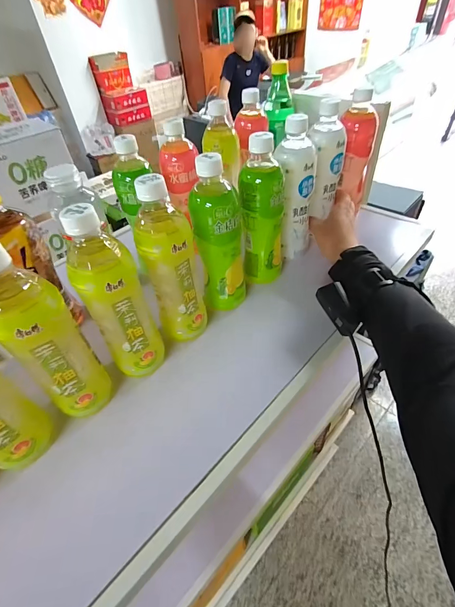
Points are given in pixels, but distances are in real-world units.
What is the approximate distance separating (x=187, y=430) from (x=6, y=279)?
1.161ft

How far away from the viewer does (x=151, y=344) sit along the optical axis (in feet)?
1.262

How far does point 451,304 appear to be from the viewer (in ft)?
6.676

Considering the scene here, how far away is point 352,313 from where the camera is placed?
40.6 centimetres

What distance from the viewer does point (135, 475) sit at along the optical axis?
1.498 feet

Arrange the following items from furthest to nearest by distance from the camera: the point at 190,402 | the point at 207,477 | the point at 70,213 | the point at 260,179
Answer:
the point at 190,402, the point at 260,179, the point at 207,477, the point at 70,213

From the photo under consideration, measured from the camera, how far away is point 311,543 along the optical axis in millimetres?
1208

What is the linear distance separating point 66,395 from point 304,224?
41.1 cm

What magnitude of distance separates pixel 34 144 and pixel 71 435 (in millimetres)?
947

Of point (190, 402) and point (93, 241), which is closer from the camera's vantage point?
point (93, 241)

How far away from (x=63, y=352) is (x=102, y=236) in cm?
11.9

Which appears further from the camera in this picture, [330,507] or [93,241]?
[330,507]

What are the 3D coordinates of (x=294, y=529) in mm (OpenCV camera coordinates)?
(263, 892, 1241)

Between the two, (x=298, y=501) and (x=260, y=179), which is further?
(x=298, y=501)

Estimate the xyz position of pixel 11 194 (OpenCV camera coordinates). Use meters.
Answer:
(-0.660, -0.332, 0.963)

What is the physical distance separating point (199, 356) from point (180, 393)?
66mm

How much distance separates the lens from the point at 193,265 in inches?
14.76

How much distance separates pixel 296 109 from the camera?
0.642 meters

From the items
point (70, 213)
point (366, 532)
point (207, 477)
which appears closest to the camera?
point (70, 213)

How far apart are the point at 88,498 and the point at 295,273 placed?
458 mm

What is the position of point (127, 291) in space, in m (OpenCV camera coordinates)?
(-0.101, -0.012, 0.319)

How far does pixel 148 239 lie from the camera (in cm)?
32.9

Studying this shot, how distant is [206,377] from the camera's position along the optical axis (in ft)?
1.723
